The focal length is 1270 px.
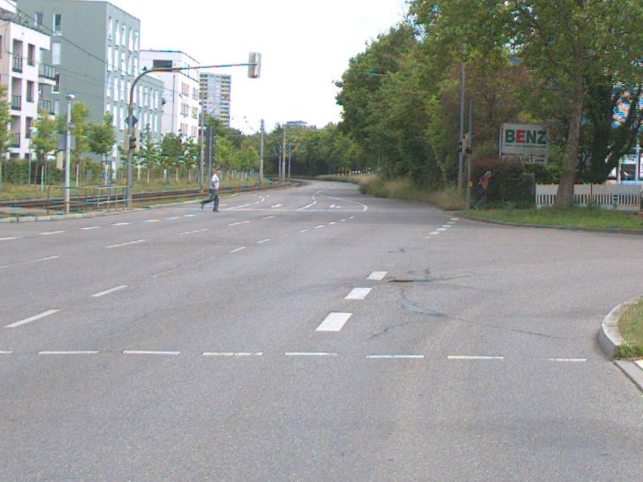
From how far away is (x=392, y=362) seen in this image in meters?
10.6

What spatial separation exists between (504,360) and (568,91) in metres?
43.9

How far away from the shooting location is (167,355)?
11.1m

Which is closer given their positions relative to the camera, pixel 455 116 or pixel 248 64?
pixel 248 64

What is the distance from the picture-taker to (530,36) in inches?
1971

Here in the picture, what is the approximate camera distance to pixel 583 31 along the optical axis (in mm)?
43199

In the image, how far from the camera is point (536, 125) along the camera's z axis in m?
54.4

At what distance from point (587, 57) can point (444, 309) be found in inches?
1303

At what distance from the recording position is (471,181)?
53243mm

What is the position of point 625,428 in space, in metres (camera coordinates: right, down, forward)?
(1.89, 1.11, 7.80)

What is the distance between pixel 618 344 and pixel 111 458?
537 centimetres

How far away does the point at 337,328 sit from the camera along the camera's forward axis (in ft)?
41.9

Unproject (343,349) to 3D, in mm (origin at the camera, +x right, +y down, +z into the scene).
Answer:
(203, 926, 11491)

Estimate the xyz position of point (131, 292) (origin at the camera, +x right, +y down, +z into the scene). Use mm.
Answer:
(-2393, 612, 16576)

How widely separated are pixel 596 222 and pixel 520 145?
16299 millimetres

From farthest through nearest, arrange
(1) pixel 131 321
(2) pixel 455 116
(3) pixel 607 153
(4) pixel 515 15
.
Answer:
(2) pixel 455 116
(3) pixel 607 153
(4) pixel 515 15
(1) pixel 131 321

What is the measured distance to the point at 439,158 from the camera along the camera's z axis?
62348 millimetres

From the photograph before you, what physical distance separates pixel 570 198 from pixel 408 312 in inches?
1281

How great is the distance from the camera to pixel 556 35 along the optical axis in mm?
44233

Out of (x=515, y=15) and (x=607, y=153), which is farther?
(x=607, y=153)

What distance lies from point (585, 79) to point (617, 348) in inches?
1754

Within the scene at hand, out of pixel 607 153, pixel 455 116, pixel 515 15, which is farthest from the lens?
pixel 455 116
